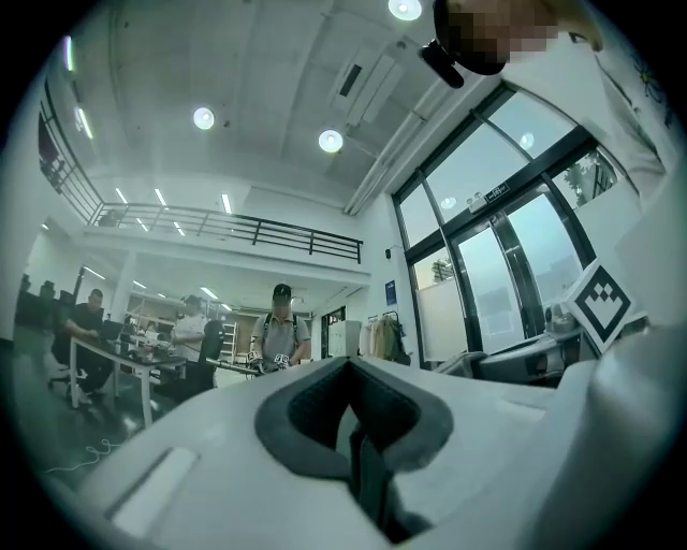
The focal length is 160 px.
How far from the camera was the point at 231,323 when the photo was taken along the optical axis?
5.361m

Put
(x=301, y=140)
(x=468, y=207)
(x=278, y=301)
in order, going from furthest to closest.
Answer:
(x=301, y=140), (x=468, y=207), (x=278, y=301)

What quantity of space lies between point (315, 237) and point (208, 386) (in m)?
3.249

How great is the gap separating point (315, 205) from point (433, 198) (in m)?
2.918

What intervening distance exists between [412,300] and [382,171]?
9.328 feet

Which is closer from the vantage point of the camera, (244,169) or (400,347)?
(400,347)

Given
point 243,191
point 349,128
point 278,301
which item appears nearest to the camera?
point 278,301

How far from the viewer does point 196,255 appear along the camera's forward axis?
7.684 feet

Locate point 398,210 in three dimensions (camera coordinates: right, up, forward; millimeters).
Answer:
(1227, 1496, 3421)

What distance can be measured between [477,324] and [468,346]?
291 millimetres

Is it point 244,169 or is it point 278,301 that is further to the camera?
point 244,169

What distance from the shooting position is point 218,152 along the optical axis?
3.060 meters

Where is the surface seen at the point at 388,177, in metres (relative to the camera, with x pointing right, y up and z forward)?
(0.998, 2.260, 3.326)

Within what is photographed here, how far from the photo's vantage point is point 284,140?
3259 mm

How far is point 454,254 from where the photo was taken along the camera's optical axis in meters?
2.099

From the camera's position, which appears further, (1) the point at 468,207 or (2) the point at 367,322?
(2) the point at 367,322

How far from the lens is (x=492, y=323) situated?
4.855 feet

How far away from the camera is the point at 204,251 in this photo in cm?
241.7

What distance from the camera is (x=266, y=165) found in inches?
142.60

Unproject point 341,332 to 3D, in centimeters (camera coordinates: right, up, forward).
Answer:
(-6.5, -133.9, 368.9)

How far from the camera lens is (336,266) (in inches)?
131.23

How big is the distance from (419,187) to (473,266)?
2047 millimetres

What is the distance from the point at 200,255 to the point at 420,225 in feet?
13.623
